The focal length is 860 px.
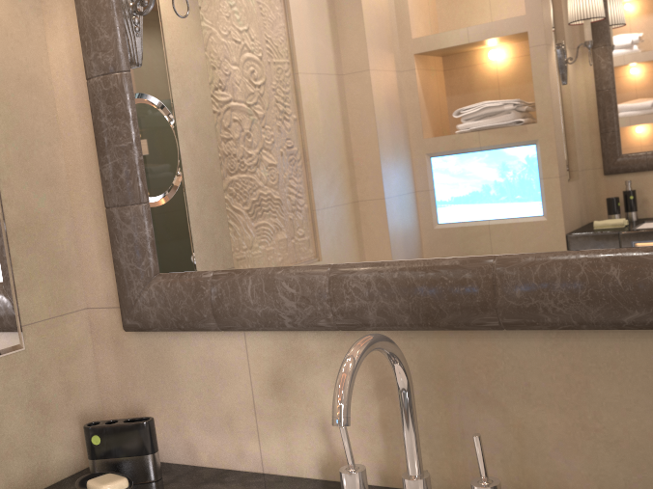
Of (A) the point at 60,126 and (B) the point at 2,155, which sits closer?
(B) the point at 2,155

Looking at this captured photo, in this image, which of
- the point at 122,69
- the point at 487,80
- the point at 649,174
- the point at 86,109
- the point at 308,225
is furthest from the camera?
the point at 86,109

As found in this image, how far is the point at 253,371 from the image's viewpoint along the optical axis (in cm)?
139

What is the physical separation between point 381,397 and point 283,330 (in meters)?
0.18

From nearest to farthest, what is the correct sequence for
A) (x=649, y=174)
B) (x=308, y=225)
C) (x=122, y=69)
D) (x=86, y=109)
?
(x=649, y=174) → (x=308, y=225) → (x=122, y=69) → (x=86, y=109)

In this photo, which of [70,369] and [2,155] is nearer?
[2,155]

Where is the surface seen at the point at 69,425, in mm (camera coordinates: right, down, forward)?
(-460, 324, 1508)

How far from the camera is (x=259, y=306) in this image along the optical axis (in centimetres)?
131

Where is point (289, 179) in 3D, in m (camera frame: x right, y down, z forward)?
(-0.06, -0.10, 1.28)

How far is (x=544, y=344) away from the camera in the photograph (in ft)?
3.73

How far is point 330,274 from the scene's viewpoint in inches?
49.1

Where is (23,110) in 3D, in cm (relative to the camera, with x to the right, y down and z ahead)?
(-53, -23, 146)

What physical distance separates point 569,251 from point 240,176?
51 centimetres

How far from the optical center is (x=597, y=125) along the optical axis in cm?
104

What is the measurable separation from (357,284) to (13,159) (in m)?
0.65

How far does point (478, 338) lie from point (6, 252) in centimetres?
79

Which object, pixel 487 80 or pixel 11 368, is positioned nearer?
pixel 487 80

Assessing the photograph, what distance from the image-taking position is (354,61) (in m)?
1.19

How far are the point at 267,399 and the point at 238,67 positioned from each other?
53cm

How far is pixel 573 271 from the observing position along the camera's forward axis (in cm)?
107

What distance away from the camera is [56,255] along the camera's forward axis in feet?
4.95

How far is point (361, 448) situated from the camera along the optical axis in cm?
130

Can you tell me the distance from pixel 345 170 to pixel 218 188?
0.23 m
